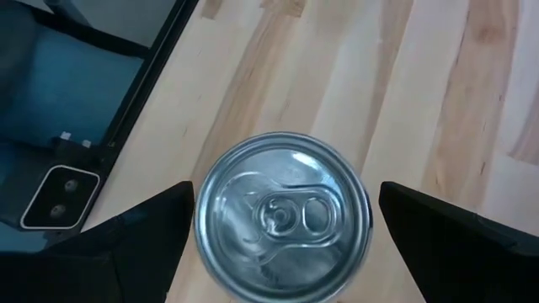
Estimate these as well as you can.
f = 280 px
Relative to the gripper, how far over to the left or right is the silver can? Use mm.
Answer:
Probably 6 mm to the left.
